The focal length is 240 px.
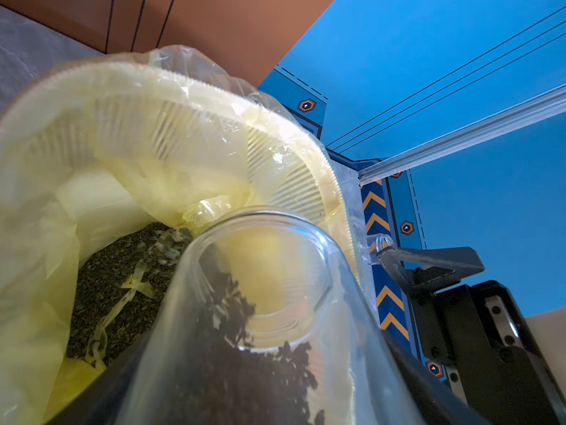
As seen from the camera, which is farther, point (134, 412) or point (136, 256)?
point (136, 256)

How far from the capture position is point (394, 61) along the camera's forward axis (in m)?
0.492

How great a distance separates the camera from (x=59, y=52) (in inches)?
13.94

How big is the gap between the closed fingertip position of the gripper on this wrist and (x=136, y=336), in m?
0.332

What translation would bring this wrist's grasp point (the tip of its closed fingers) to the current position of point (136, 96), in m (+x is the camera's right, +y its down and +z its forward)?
(-0.085, -0.117, 0.044)

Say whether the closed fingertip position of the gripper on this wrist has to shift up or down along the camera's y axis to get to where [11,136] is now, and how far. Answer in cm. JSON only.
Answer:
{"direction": "up", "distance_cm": 8.1}

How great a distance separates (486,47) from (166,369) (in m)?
0.684

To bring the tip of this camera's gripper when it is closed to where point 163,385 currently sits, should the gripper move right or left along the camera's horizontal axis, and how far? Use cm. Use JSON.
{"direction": "left", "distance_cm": 2.8}

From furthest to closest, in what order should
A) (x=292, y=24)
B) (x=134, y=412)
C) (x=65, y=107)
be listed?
(x=292, y=24) → (x=65, y=107) → (x=134, y=412)

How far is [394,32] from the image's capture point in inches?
17.10

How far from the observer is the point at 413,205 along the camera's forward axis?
830 millimetres

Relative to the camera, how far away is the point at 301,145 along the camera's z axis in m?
0.230

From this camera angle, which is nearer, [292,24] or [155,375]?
[155,375]

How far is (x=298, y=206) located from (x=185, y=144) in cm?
13.5

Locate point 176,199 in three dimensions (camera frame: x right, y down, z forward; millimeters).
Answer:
(-131, -15, 283)

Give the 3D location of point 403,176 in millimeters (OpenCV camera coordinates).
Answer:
(422, -119, 866)

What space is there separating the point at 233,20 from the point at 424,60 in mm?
384

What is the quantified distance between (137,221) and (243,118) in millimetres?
236

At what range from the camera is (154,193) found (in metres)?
0.258

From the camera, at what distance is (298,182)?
0.853 ft

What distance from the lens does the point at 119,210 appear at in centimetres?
27.2

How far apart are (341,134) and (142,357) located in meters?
0.727

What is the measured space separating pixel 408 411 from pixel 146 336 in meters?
0.085

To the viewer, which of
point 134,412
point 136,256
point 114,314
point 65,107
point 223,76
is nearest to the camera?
point 134,412

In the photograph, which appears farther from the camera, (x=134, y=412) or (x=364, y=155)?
(x=364, y=155)

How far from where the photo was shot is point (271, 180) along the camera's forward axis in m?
0.269

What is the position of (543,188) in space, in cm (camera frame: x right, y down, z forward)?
(63.0, -5.5, 61.8)
